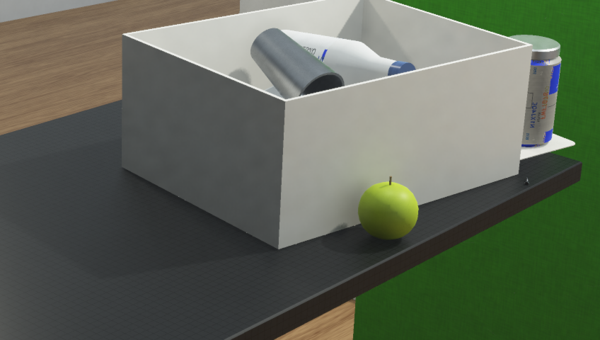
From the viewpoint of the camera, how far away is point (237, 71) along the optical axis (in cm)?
182.0

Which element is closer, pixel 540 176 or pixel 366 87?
pixel 366 87

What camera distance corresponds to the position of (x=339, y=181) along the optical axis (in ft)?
5.16

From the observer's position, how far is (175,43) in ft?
5.71

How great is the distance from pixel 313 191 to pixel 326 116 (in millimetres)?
86

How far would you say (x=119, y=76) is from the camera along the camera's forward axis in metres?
4.76

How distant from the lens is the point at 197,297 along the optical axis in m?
1.42

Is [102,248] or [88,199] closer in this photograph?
[102,248]

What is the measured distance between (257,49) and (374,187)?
0.23 m

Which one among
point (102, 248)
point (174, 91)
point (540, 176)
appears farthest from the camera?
point (540, 176)

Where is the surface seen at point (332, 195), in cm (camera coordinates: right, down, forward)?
(3.6, 2.9, 157.1)

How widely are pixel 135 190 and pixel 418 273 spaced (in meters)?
0.95

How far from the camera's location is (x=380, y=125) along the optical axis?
5.212ft

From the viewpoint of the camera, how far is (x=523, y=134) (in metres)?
1.87

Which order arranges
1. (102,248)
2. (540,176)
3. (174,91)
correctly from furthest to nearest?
(540,176) → (174,91) → (102,248)

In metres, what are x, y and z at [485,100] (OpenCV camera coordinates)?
(0.224, -0.084, 1.701)

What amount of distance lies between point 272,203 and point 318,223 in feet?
0.22

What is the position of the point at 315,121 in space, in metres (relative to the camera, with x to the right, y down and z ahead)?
(0.017, -0.052, 1.518)

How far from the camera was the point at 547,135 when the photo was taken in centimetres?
188.8

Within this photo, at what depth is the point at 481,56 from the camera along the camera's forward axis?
1.67m

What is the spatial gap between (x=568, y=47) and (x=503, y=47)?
0.49m

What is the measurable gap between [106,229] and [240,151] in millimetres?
173

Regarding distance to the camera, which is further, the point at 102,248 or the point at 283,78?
the point at 283,78
